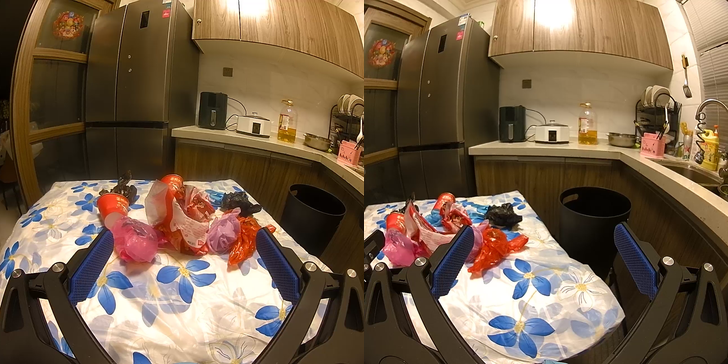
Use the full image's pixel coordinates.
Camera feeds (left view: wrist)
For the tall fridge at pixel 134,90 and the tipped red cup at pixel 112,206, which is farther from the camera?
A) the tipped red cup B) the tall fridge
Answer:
B)
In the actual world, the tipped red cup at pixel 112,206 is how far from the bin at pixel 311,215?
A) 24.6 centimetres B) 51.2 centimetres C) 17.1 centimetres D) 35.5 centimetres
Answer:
B)
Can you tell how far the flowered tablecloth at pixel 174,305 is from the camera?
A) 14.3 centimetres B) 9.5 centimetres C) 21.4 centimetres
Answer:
C)
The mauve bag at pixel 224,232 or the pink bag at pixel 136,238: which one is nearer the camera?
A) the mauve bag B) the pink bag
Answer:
B)
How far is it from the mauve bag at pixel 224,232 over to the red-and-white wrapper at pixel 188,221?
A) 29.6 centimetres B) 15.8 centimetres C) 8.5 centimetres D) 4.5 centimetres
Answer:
C)
